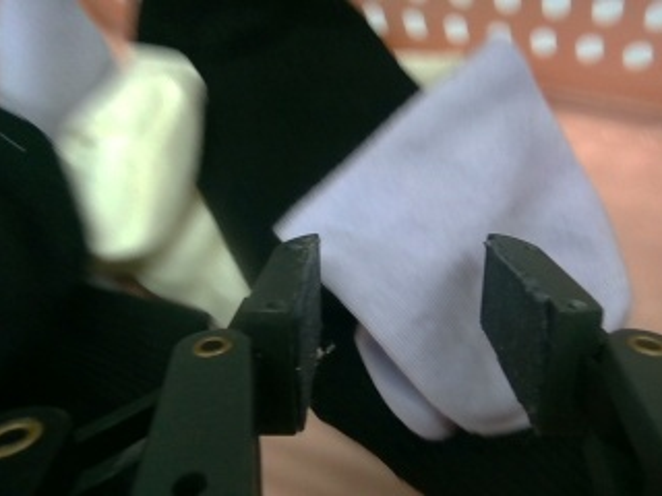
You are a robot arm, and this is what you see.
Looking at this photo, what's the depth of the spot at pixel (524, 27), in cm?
14.3 cm from the camera.

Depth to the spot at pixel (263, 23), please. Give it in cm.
About 17.1 cm from the camera.

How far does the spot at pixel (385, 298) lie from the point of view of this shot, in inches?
Somewhere near 4.4 in.

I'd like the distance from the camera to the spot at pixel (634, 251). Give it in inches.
About 5.4 in.

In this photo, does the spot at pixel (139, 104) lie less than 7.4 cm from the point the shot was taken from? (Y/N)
N

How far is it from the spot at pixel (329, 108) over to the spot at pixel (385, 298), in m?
About 0.082 m apart.

